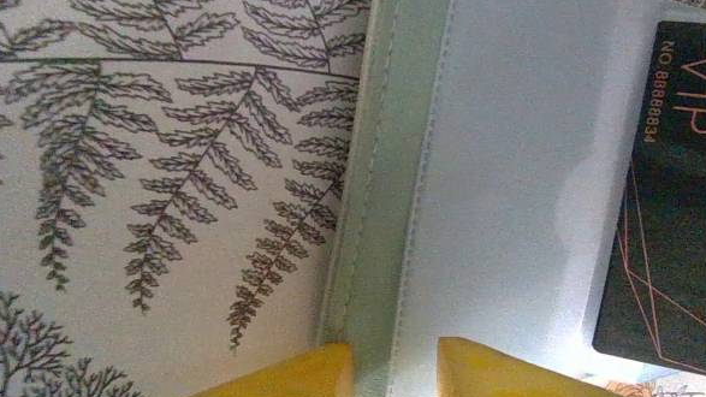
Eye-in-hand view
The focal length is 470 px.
> Which direction, left or right, would a camera pan that heads away from the dark credit card @ 689,201?
Left.
> If a pan meant to centre the sage-green card holder @ 503,141 went the wrong way, which edge of the view would the sage-green card holder @ 503,141 drift toward, left or right?
Right.
